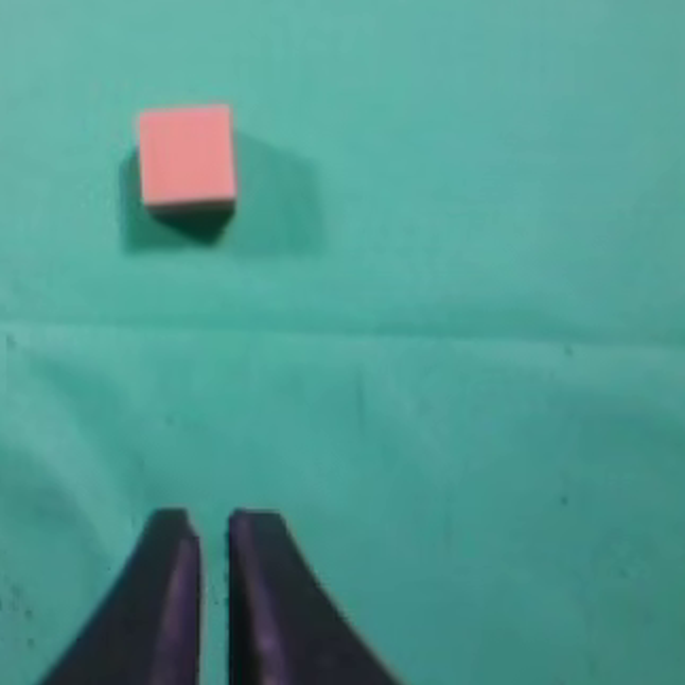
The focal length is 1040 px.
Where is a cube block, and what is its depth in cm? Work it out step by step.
Location: (185, 155)
Edge pixels: (184, 109), (190, 210)
Apparent size = sqrt((190 - 184)**2 + (210 - 109)**2) = 101 px
Real size ~ 3.3 cm
Depth = focal length * real size / apparent size = 1040 * 3.3 / 101 = 34.0 cm
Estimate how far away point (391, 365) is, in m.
0.360
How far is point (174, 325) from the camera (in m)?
0.363
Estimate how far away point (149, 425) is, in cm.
35.9
